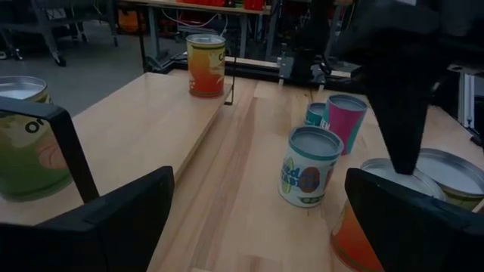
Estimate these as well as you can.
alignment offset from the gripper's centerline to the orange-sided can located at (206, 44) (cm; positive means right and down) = [-7.2, -6.2]
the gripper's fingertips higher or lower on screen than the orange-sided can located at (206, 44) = lower
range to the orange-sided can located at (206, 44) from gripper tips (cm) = 34.3
